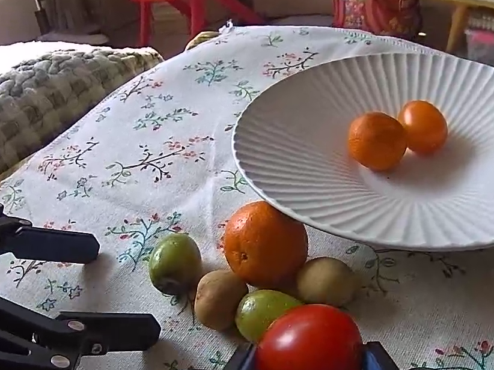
Sliding a ruler held flat across the picture from its top edge downward, which of the orange tomato located at x=424, y=124 or the red tomato located at x=311, y=351 does the ruler reach first?
A) the red tomato
B) the orange tomato
B)
Reading the image from its top edge downward, does the mandarin located at x=377, y=137 come before the small green fruit located at x=177, y=259?
A) yes
B) no
A)
Is it accurate to tell a viewer of this photo that the orange tomato located at x=424, y=124 sits on the right side of the red tomato located at x=311, y=351?
A) yes
B) no
A)
If this scene were split into depth-ordered layers for compositing, would the layer for the small green fruit located at x=177, y=259 sit below the layer for the red tomato located at x=311, y=351?
A) yes
B) no
A)
Swinging the camera to the left, is the mandarin located at x=377, y=137 lost from view earlier or later than the middle of the current shot?
A) earlier
B) later
A)
One person says the mandarin located at x=377, y=137 is left of the small green fruit located at x=177, y=259 in the camera view; another says right. Which word did the mistaken person use: left or right?
A) right
B) left
B)
